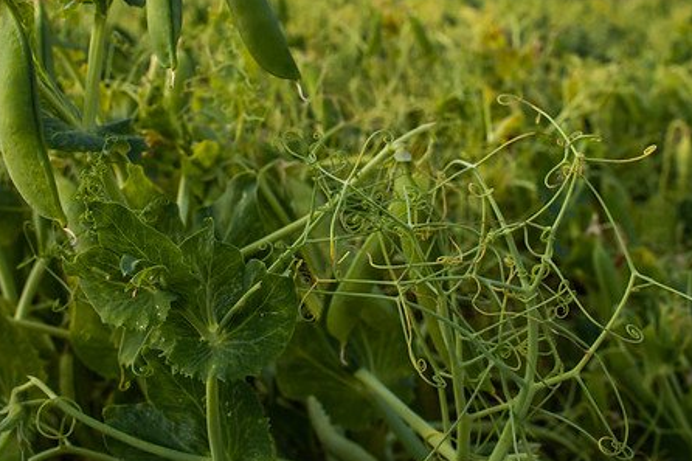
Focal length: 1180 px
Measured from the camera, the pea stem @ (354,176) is 443 mm away.
